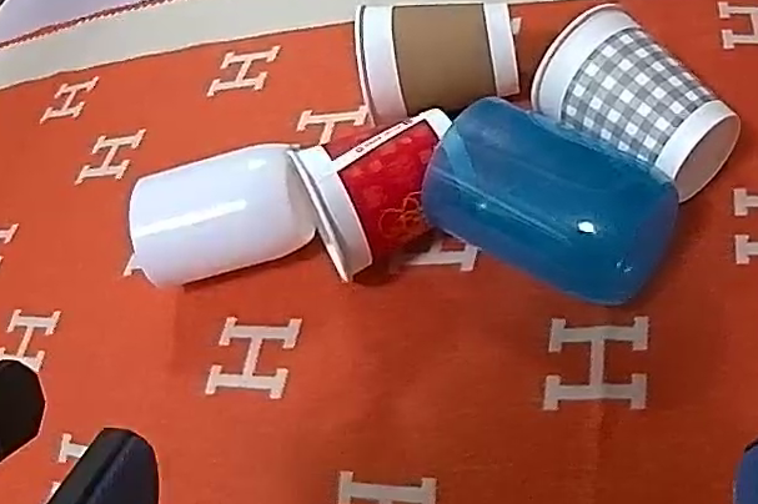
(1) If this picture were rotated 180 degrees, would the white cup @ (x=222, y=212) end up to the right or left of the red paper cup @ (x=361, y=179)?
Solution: Right
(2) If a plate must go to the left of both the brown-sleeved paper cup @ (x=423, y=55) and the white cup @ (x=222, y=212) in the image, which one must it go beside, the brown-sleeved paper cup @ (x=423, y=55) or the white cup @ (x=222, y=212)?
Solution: The white cup
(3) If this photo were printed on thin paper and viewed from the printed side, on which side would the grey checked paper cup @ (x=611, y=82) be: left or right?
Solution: Right
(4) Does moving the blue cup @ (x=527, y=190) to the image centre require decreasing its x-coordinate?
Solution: Yes
